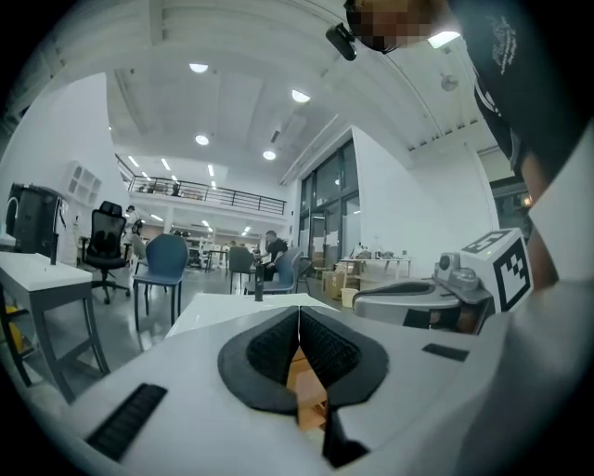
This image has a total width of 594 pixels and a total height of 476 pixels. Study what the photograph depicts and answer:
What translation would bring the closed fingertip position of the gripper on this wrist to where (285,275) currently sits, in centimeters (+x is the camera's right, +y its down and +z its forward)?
(-13.1, 32.7, 123.5)

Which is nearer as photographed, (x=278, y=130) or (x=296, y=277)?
(x=296, y=277)

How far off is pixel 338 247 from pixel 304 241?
74.26 inches

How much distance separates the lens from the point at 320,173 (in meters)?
5.380

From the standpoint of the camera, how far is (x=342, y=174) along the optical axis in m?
4.201

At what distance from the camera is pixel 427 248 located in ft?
5.809

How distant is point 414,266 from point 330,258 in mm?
2436

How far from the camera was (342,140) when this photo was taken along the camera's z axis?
160.02 inches

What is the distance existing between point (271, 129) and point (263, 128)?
32.0 cm

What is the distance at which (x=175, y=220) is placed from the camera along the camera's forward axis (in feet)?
16.217

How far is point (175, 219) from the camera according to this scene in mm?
4932

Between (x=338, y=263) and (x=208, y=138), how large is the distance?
676.7 cm

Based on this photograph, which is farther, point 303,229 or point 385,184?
point 303,229

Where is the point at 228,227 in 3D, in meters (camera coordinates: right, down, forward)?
(-3.159, -0.445, 6.009)

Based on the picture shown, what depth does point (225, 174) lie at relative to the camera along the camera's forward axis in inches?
228.94

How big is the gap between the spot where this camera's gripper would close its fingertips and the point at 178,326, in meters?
0.420

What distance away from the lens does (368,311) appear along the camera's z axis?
0.391 ft

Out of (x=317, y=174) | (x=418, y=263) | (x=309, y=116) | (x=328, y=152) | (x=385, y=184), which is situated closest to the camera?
(x=418, y=263)

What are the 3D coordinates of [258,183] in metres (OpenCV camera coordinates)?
(-1.922, -2.606, 6.444)

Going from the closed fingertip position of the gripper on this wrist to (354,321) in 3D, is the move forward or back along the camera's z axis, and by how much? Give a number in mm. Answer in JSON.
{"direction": "back", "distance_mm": 33}

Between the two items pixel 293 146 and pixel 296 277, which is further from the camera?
pixel 293 146

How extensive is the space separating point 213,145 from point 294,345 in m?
7.250

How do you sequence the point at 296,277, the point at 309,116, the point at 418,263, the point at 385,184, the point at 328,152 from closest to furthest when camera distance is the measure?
the point at 296,277 < the point at 418,263 < the point at 385,184 < the point at 309,116 < the point at 328,152

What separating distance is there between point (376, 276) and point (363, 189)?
2.000 meters

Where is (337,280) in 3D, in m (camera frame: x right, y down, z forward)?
(0.766, 0.842, 2.601)

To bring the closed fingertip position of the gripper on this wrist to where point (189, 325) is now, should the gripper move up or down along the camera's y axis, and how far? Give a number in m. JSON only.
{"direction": "down", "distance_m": 0.199}

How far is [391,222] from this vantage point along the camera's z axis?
2403mm
